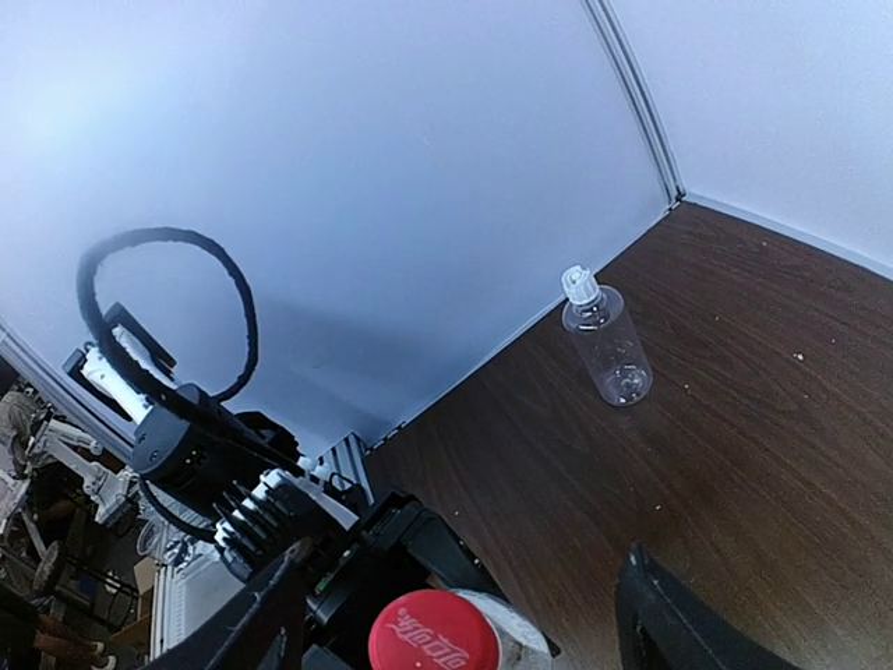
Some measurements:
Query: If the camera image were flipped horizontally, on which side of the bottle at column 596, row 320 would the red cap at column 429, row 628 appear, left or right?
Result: Right.
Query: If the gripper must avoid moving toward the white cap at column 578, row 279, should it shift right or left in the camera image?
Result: Left.
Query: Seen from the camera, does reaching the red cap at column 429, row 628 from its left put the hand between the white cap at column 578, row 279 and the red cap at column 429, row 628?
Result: No.
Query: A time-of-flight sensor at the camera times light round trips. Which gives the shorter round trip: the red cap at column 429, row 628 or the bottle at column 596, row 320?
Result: The red cap.
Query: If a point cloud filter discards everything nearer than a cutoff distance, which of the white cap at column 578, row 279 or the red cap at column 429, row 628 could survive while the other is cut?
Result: The white cap.
